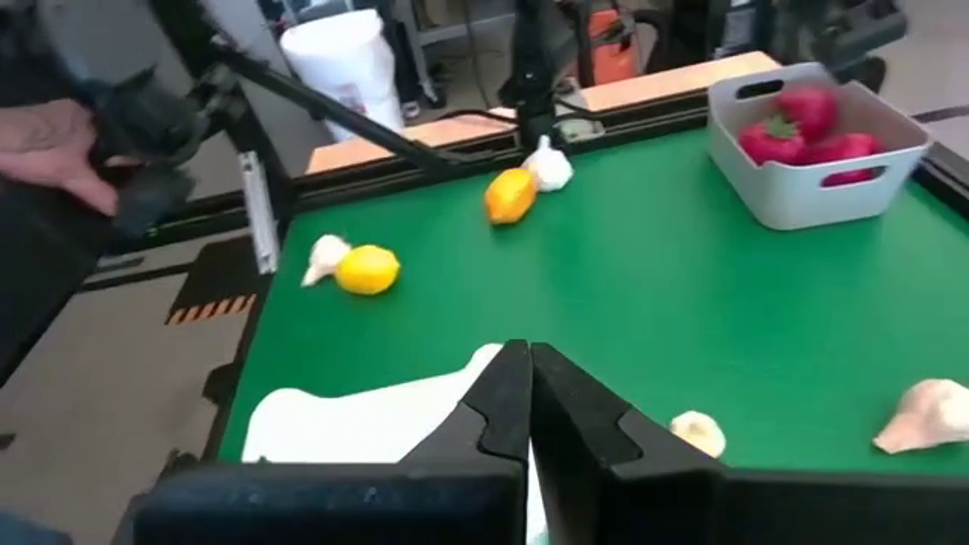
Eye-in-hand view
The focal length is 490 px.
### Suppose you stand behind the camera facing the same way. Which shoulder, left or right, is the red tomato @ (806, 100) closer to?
right

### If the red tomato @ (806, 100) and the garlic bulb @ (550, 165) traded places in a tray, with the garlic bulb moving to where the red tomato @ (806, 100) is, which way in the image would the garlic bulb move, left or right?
right

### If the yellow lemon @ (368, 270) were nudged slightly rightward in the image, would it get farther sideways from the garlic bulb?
no

